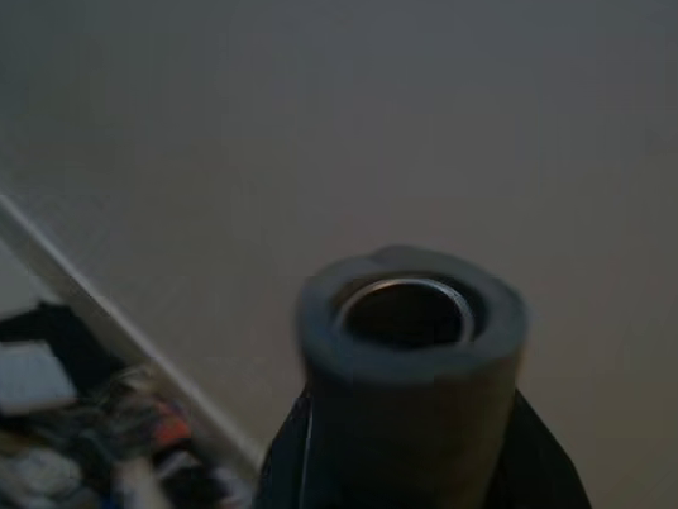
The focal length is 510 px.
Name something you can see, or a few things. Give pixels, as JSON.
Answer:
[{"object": "grey broom handle", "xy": [410, 370]}]

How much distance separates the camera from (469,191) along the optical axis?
463 mm

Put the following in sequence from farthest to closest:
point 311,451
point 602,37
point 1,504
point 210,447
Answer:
point 210,447
point 1,504
point 602,37
point 311,451

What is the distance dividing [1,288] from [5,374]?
0.22 meters

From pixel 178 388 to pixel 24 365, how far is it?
0.23m

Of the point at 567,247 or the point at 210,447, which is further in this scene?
the point at 210,447

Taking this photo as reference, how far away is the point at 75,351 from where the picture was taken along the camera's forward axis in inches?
32.59

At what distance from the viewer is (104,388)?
2.516 ft

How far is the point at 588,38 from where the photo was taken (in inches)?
15.66

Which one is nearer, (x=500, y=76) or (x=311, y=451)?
(x=311, y=451)

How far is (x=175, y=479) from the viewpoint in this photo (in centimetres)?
66.6

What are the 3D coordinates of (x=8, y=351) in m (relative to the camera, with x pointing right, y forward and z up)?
(-0.497, 0.785, -0.146)

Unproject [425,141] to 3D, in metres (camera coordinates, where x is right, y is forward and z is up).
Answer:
(0.082, 0.481, 0.106)

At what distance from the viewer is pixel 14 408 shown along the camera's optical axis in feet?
2.25

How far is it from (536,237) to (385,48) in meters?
0.23

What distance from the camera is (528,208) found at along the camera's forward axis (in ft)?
1.44

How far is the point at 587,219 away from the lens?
416mm

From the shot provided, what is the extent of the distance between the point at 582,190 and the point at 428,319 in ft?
1.29
